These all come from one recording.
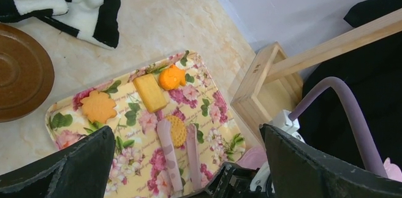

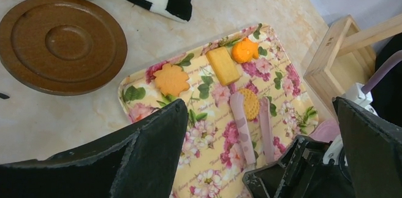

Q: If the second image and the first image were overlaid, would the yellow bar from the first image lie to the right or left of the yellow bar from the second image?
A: left
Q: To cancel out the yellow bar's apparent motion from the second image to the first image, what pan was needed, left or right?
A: left
